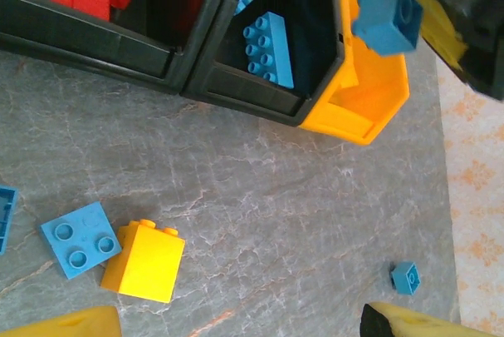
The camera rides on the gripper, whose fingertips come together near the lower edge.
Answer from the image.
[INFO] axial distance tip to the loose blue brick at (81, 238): 3.1 in.
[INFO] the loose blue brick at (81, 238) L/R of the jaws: Left.
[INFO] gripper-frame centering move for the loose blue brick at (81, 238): 3.3 in left and 0.9 in down.
